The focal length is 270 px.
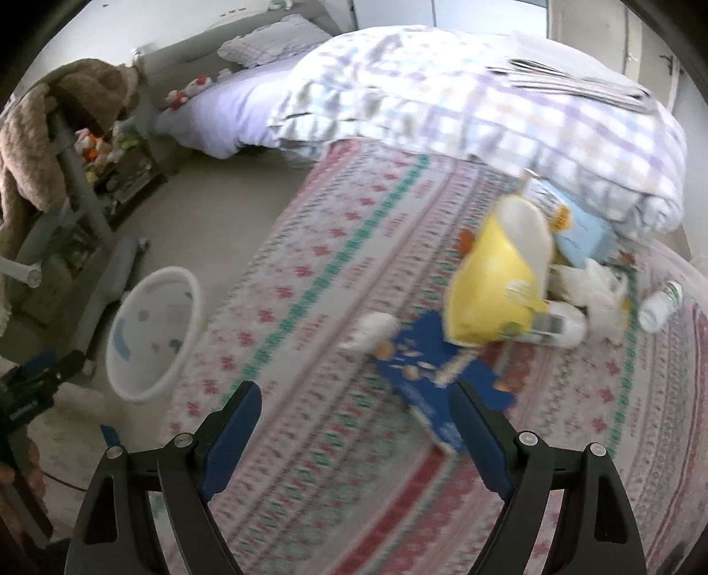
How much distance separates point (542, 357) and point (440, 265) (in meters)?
0.12

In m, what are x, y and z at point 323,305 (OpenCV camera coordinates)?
(-0.029, -0.005, 0.237)

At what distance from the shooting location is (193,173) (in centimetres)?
112.1

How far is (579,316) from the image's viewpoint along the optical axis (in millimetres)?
161

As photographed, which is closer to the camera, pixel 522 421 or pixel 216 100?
pixel 522 421

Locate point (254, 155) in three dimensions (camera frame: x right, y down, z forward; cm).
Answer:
(-47.2, -72.0, 105.3)

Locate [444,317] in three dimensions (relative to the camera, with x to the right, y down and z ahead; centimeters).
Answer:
(6.3, 0.5, 18.9)

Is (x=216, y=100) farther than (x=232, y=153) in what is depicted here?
No

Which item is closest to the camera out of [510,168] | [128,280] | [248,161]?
[510,168]

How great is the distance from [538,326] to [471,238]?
0.11m

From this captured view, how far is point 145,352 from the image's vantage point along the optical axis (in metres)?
0.33

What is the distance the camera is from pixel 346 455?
17.5 centimetres

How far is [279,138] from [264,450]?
1.602 feet

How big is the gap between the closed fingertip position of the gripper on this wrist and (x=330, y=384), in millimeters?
79

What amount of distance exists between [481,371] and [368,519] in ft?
0.42

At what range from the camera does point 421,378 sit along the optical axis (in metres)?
0.17

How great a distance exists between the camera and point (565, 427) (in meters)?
0.15

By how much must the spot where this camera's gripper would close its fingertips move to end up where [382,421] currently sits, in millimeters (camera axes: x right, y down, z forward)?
(18, 43, 55)

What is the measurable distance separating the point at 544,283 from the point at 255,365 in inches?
9.27

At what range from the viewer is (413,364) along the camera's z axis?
0.18 metres

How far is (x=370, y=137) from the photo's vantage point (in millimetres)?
350

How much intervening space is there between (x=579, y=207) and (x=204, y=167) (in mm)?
1531

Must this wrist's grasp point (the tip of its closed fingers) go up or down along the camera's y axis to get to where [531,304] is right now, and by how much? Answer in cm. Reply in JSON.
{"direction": "up", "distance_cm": 4.0}

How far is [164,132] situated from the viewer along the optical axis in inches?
36.10

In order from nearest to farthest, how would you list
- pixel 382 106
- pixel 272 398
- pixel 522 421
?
pixel 522 421
pixel 272 398
pixel 382 106

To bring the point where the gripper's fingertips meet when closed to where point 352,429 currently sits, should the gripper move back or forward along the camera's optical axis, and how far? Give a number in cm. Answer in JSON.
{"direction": "forward", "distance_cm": 5.5}

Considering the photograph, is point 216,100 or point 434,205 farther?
point 216,100
